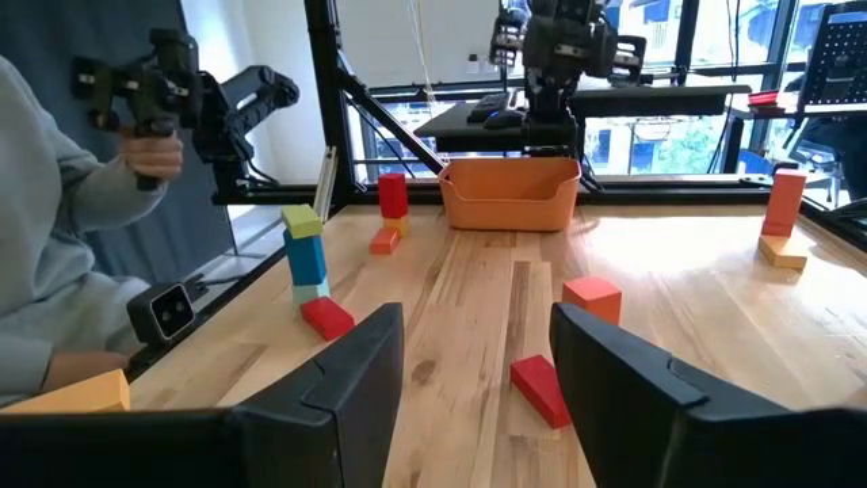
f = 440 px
Operator: One person says the green block at (302,221) is left of the red block at (534,374) in the camera view; another says right. Which word did the mistaken person use: left or right?
Robot: right
Operator: Would pushing the green block at (302,221) to the right, as seen from the camera, move it toward the red block at (534,374)?
Robot: yes
